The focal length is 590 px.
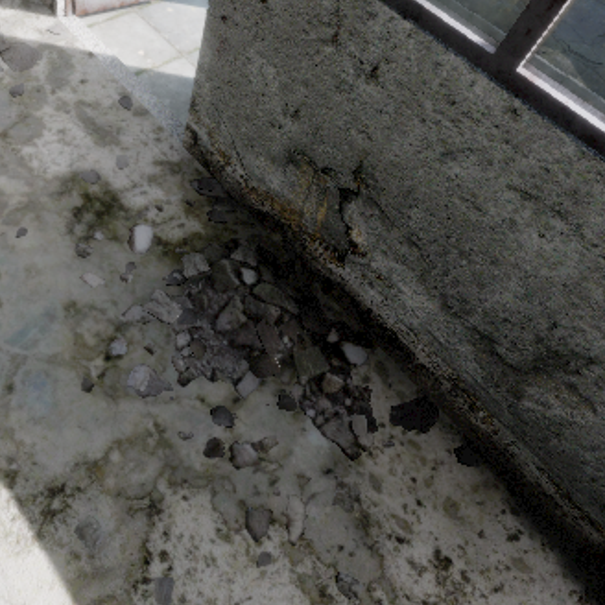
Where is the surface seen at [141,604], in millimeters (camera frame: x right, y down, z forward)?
(-1065, 1888, 4009)

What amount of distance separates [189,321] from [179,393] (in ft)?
1.97

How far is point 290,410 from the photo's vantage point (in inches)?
193

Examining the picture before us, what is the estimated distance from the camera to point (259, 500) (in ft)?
14.9

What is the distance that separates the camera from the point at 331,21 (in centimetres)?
372

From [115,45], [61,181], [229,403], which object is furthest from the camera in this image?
[115,45]

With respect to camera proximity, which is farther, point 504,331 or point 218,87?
point 218,87

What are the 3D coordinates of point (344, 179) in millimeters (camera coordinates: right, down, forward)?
(294, -944, 4503)

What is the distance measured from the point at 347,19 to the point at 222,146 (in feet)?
6.65

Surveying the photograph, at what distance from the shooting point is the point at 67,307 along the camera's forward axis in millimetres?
4684

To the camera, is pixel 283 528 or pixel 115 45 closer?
pixel 283 528

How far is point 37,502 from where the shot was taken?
4033mm

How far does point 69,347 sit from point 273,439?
1735mm

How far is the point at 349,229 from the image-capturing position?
15.7 feet

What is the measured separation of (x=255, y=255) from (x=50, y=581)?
2.89m

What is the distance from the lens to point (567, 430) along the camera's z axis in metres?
4.48

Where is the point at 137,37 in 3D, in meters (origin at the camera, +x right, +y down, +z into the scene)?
(-1.97, -3.19, 6.50)

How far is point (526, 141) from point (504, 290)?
3.52ft

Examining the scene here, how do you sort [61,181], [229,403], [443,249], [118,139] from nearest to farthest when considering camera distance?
1. [443,249]
2. [229,403]
3. [61,181]
4. [118,139]

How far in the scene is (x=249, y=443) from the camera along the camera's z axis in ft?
15.4

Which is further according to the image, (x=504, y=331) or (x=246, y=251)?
(x=246, y=251)

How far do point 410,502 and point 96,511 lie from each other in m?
2.28

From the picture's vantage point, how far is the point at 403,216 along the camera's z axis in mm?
4321
